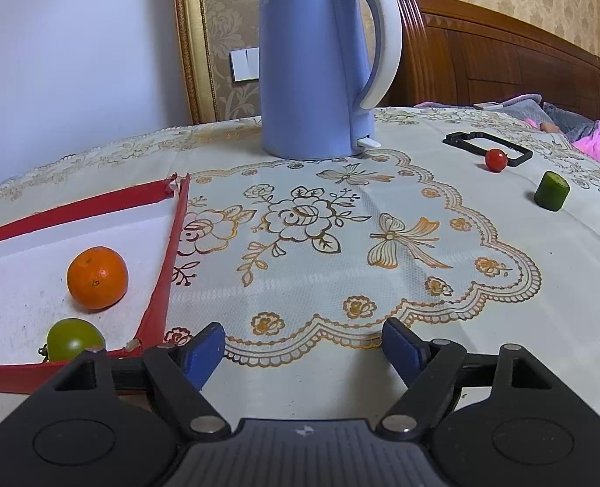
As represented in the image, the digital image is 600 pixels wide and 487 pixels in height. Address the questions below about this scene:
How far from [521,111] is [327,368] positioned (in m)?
1.25

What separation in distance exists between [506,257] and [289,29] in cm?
31.3

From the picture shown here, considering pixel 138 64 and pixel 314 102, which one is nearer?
pixel 314 102

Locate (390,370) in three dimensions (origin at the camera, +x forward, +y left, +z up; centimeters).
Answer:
(14.6, -4.3, -6.1)

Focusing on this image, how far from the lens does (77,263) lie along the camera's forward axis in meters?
0.18

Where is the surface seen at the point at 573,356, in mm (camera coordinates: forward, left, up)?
(128, -155, -63)

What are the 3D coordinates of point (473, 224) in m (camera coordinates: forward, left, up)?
(0.243, -0.143, 0.016)

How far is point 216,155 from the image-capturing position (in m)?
0.43

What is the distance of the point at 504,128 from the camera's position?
49.3 cm

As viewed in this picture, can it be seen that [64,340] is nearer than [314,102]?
Yes

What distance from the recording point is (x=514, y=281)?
0.608 feet

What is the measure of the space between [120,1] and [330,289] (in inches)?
39.40

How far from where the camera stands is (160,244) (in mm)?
249

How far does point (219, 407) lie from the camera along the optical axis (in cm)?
13.6

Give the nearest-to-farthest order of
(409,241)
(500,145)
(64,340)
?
1. (64,340)
2. (409,241)
3. (500,145)

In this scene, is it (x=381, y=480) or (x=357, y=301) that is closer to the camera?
(x=381, y=480)

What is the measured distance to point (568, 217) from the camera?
0.24 m

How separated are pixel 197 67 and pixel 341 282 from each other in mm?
789

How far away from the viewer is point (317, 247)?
0.770 feet

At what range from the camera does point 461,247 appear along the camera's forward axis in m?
0.22

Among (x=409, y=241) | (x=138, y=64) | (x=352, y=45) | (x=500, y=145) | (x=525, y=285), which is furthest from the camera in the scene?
(x=138, y=64)

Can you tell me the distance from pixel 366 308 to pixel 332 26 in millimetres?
301

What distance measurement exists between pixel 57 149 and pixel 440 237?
1058mm
